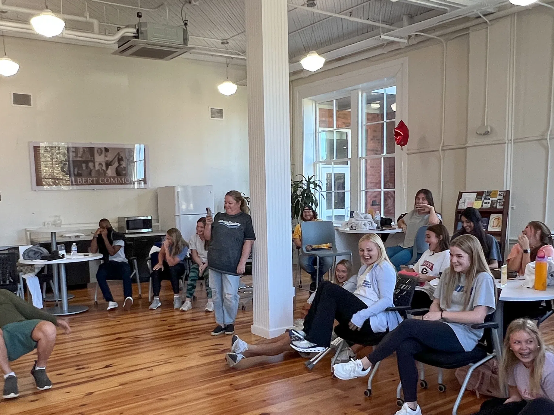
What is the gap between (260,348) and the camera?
14.3 feet

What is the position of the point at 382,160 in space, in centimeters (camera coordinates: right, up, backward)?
(175, 77, -942)

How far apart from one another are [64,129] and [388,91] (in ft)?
17.3

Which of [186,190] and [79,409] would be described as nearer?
[79,409]

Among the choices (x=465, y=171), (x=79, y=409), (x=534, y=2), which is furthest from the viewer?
(x=465, y=171)

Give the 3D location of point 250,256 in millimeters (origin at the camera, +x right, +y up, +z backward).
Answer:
(-270, -497, -5538)

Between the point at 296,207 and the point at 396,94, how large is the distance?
2.63 metres

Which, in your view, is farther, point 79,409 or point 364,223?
point 364,223

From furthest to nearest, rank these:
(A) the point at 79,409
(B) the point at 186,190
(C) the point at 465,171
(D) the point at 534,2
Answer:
(B) the point at 186,190, (C) the point at 465,171, (D) the point at 534,2, (A) the point at 79,409

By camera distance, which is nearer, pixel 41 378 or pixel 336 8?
pixel 41 378

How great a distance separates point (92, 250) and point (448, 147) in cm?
504

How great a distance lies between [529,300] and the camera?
3572mm

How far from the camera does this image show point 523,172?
276 inches

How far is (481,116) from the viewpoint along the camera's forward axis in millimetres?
7431

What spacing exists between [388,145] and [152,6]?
423 centimetres

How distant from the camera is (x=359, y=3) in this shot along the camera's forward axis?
24.7 ft

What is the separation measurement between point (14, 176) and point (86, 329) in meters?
3.78

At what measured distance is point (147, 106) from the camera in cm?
953

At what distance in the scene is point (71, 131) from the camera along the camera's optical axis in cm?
884

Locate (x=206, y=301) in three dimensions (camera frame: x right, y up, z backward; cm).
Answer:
(-92, -123, -711)

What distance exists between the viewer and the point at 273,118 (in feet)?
17.1

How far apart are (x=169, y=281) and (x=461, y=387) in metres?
5.99

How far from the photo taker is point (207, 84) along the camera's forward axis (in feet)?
33.4
